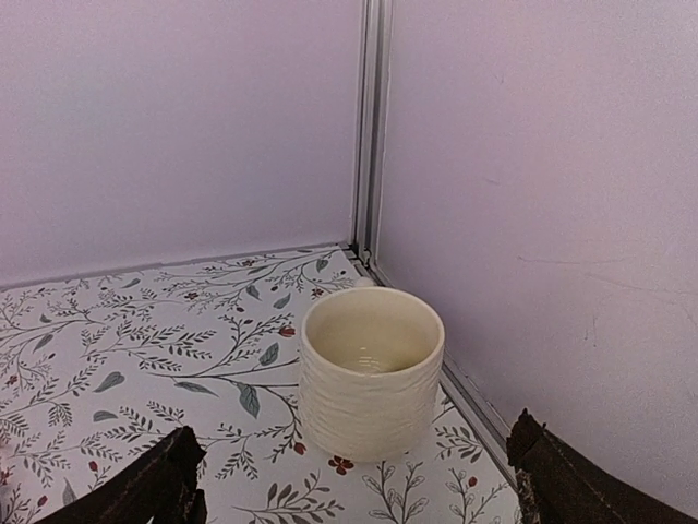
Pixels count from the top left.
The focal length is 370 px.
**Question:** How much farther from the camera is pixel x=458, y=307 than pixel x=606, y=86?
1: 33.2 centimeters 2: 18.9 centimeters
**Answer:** 2

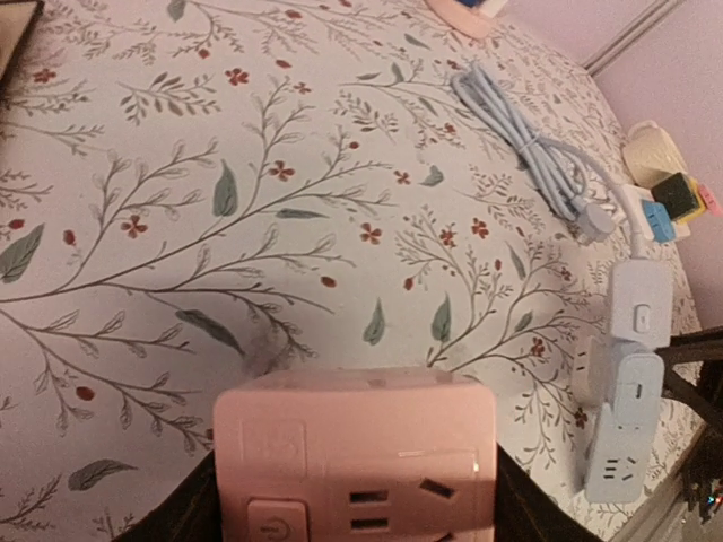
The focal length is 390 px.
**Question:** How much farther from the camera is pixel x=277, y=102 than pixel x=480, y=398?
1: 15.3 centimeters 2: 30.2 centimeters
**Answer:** 1

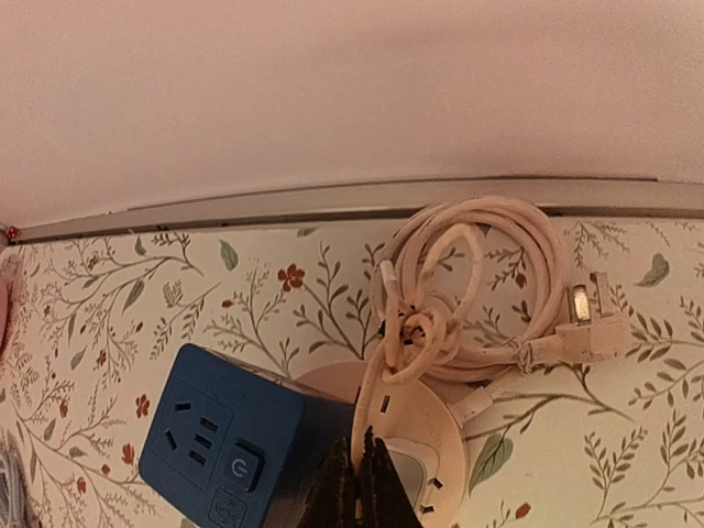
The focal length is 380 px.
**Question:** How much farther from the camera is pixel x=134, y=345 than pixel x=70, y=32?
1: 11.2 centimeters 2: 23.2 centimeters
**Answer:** 1

